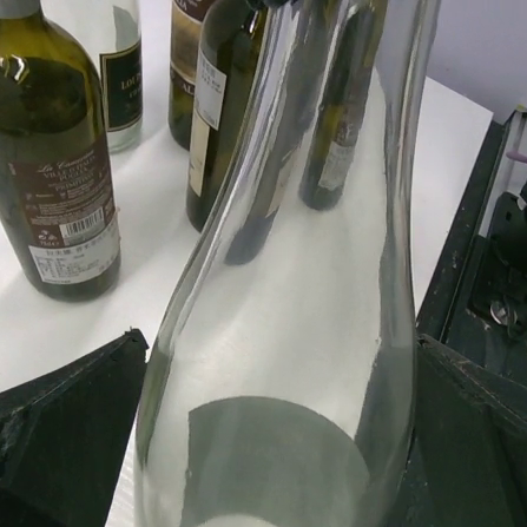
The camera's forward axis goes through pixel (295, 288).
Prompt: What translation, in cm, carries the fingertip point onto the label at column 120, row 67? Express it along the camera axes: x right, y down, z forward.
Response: (-14.1, -20.5, 23.7)

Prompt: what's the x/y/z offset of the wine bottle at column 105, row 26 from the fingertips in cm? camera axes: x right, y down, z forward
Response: (-14.1, -22.3, 20.6)

